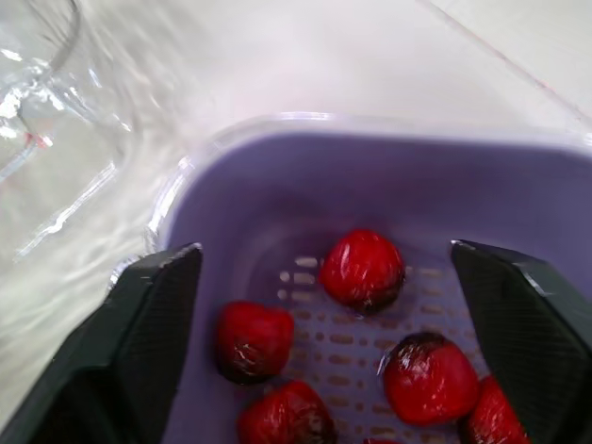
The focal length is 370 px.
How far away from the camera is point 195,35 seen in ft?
0.790

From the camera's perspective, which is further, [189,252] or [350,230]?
[350,230]

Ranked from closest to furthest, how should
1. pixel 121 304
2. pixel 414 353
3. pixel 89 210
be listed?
pixel 121 304, pixel 414 353, pixel 89 210

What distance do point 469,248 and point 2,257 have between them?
21.8 cm

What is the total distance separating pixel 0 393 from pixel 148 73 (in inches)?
7.30

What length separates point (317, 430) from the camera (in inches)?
4.80

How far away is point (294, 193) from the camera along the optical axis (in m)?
0.139

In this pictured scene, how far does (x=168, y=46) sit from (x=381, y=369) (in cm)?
22.5

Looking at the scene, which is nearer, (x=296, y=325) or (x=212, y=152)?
(x=212, y=152)

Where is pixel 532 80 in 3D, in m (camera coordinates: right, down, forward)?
(0.135, -0.081, 0.208)

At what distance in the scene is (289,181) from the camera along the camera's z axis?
132 millimetres

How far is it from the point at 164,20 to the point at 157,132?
9.4cm

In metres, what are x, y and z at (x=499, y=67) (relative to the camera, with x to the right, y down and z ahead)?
(0.119, -0.091, 0.214)

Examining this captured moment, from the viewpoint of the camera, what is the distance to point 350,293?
13.7cm

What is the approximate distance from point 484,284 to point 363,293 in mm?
57

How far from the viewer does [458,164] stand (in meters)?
0.116

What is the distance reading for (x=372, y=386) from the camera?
0.140 m

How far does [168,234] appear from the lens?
0.102 meters

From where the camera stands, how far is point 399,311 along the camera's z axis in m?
0.150

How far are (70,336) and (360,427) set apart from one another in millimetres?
112

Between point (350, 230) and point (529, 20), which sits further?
point (529, 20)

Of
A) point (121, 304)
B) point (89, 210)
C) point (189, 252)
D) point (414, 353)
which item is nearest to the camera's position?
point (121, 304)

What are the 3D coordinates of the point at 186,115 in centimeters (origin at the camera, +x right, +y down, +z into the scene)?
(-6.4, -6.2, 21.3)
